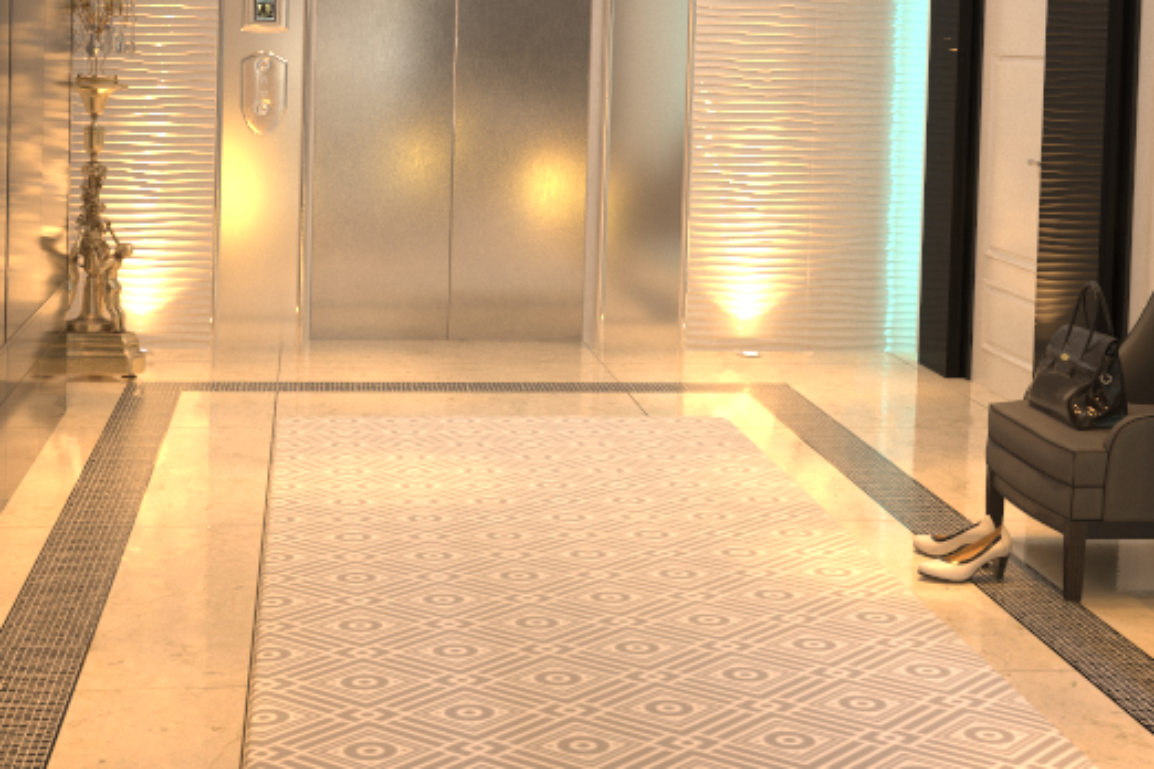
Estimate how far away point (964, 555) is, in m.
4.72
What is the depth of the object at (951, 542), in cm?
495.9
